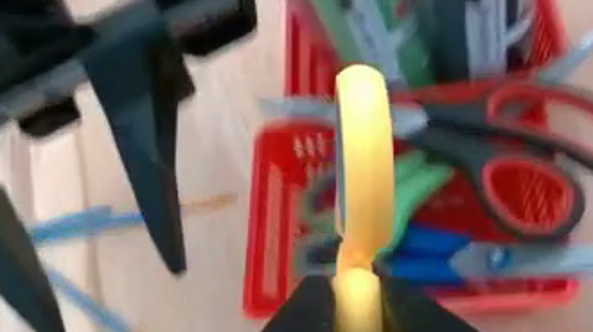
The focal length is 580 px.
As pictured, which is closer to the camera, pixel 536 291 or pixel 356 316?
pixel 356 316

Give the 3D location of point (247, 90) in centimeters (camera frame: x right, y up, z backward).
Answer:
(-3.6, 5.4, -42.7)

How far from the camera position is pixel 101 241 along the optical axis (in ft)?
1.319

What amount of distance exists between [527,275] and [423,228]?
5.6 cm

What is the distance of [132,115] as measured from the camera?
0.187 m

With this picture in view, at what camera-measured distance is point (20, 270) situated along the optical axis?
0.181 m

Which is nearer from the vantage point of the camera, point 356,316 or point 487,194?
point 356,316

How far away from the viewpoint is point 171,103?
208mm

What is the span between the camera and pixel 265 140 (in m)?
0.320

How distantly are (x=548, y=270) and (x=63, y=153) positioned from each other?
1.193 feet

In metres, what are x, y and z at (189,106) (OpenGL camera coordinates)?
(-0.080, 0.044, -0.438)

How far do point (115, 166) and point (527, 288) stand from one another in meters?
0.301

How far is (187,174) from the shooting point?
0.407 meters

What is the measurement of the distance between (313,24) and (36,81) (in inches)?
7.14

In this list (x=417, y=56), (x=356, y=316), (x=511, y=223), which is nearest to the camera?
(x=356, y=316)

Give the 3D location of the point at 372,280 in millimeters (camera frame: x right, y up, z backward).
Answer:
(13, -20, -100)

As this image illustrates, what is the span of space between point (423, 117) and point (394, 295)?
0.202 metres

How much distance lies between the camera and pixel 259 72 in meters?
0.432

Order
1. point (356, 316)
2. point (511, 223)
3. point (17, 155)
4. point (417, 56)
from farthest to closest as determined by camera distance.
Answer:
point (17, 155) → point (417, 56) → point (511, 223) → point (356, 316)

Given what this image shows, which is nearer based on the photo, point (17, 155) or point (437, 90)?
point (437, 90)

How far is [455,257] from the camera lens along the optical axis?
27.0 centimetres

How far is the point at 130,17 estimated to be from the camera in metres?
0.194

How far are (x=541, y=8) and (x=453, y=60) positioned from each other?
5.3 cm
